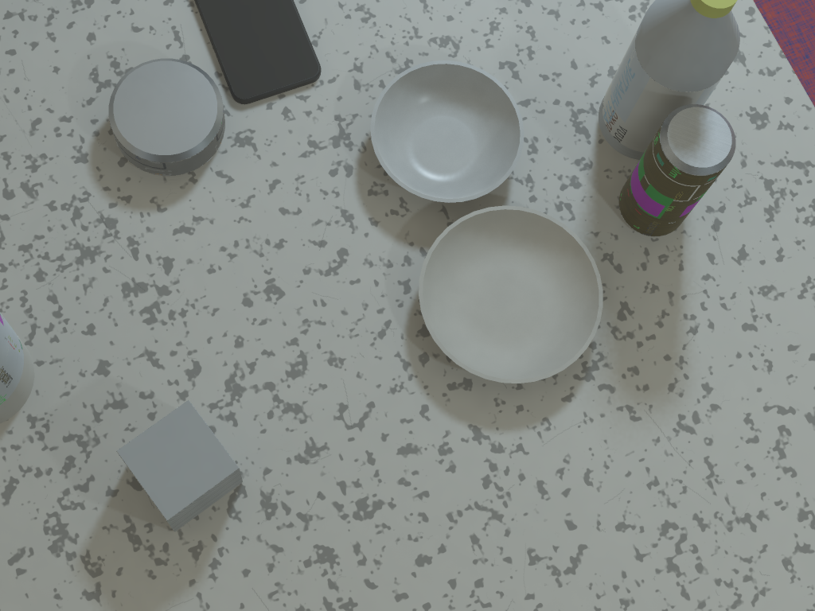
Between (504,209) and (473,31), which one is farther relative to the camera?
(473,31)

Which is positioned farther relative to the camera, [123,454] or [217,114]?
[217,114]

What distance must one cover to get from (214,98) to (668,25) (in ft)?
1.110

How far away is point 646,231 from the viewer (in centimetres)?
103.5

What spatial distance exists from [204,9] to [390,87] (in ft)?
0.537

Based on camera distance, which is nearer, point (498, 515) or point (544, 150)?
point (498, 515)

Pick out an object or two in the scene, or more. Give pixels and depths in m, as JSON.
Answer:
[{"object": "block", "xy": [181, 465], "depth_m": 0.911}]

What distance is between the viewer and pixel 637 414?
1007 millimetres

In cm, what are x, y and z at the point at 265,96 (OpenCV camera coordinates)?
(-11.0, -16.2, 105.2)

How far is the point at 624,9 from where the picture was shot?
1103 mm

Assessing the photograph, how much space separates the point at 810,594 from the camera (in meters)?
0.978

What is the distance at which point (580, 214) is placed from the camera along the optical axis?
3.441 ft

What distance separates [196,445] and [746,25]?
56.2 cm

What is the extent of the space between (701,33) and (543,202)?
0.200 m

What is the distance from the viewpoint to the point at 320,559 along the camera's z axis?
959 mm

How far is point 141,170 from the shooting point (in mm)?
1032

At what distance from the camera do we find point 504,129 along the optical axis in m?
1.047

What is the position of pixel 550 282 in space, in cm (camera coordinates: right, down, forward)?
(10.8, -1.7, 102.7)
